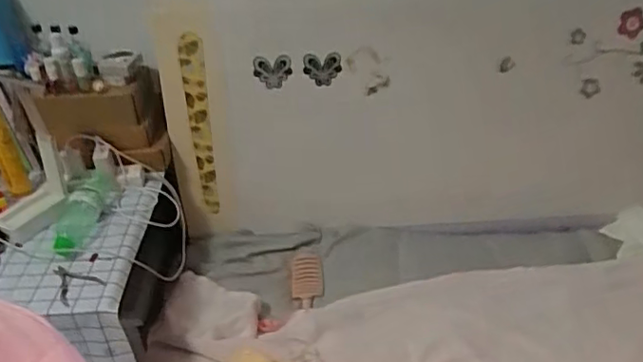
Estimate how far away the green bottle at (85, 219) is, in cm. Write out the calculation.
Endpoints: (108, 172), (55, 252)
True span ≈ 18.7 cm
Span in pixels = √((108 − 55)² + (252 − 172)²) = 96 px
Focal length ≈ 580 px
Depth = focal length × true span / span in pixels = 580 × 18.7 / 96 = 113.0 cm
